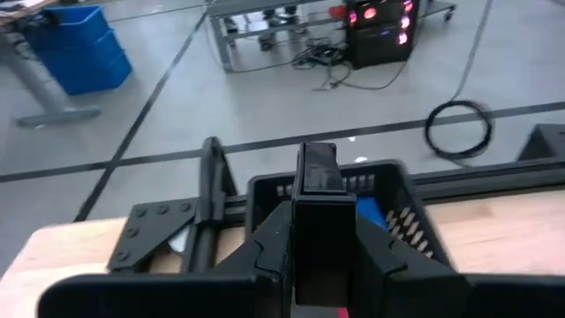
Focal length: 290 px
Depth comparison of pixel (84, 217) and the black bin at (408, 187): the farther is pixel (84, 217).
The estimated depth of pixel (64, 209) from the camera is 1.47m.
Pixel (445, 154) is at a depth of 1.35m.
The range from the camera to pixel (490, 119) is 1.30m.
The z-distance from the camera to pixel (401, 69) is 2.04m.
From where the picture was taken, pixel (385, 56) is about 2.11m away.
Measured from the camera, pixel (335, 303) is 0.08m away.
